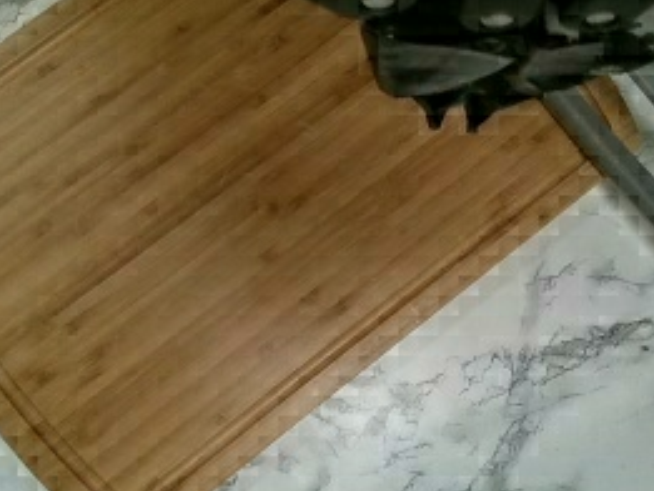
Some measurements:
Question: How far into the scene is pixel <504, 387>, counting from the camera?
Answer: ~47.1 centimeters.

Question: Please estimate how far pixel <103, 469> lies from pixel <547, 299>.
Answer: ~28.6 centimeters.

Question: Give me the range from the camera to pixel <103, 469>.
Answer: ~45.3 centimeters.

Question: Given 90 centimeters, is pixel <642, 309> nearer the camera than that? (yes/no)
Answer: Yes.

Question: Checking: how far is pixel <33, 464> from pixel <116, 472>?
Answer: ~4.9 centimeters.

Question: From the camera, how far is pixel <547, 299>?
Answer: ~47.9 centimeters.

